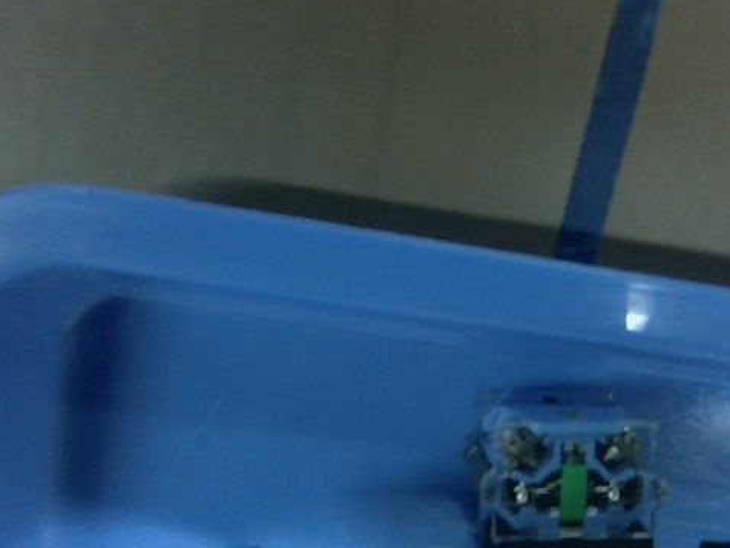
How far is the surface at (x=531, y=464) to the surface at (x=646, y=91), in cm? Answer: 9.3 centimetres.
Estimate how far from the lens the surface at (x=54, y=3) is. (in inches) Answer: 6.7 inches.
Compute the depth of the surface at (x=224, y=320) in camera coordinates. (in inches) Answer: 7.1 inches.
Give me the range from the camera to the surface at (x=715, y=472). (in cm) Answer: 18.2 centimetres.
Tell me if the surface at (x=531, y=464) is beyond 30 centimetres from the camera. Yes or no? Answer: No.
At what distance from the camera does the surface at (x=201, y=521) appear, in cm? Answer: 19.1 centimetres.
